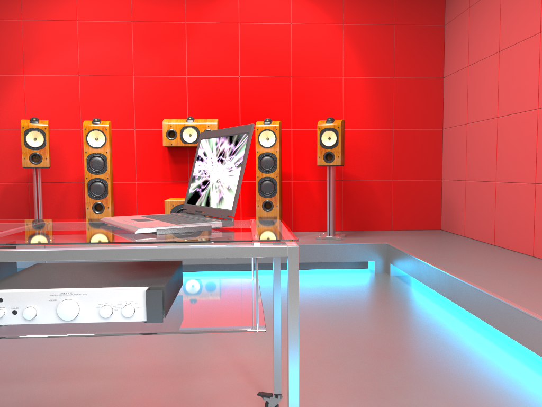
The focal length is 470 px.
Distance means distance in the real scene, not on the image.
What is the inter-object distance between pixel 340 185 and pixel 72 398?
3.32 m

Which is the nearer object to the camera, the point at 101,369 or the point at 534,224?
the point at 101,369

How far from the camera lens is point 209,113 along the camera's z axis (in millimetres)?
4490

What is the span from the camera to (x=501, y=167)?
360cm

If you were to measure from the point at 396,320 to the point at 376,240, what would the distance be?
1.40 meters

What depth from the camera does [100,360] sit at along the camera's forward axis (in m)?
2.11

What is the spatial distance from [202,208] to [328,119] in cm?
279

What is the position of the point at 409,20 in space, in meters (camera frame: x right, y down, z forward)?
(1.35, -1.77, 4.55)

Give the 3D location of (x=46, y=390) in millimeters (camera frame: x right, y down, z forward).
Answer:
(-873, 727, 1823)

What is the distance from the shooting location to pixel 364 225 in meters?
4.65

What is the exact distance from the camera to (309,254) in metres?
3.84

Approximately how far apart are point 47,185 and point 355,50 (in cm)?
321

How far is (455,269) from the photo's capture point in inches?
111

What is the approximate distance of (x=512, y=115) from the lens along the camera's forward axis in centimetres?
345

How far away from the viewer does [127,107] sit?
4440 mm

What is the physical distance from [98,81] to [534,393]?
415cm

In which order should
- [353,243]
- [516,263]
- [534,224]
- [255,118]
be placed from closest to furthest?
[516,263]
[534,224]
[353,243]
[255,118]

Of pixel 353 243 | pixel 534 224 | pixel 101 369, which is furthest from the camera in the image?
pixel 353 243

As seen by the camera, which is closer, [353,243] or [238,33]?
[353,243]

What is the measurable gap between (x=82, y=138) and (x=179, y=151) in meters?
0.92

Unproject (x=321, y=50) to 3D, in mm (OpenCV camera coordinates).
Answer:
(481, -1473, 4511)

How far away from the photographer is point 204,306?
128 centimetres

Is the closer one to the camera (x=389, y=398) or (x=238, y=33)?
(x=389, y=398)
